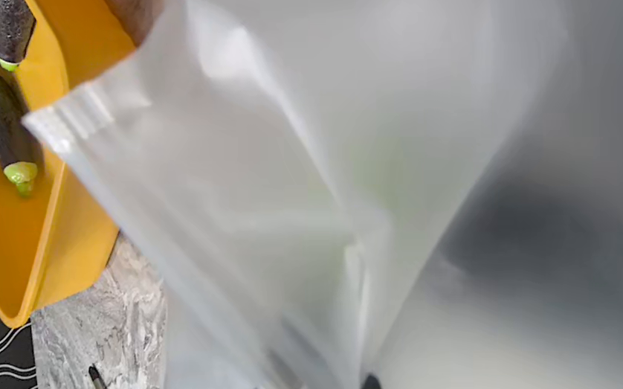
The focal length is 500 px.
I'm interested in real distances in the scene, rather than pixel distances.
Tell me how far it is between point 78,23 and point 21,164. 220 mm
I want to know how far point 40,283 is from the camera. 390 mm
How far into the scene is point 173,324, counting from the camera? 389 mm
For this image, is the camera closer to point 8,3 or not, when compared with point 49,36? Reply YES or NO. NO
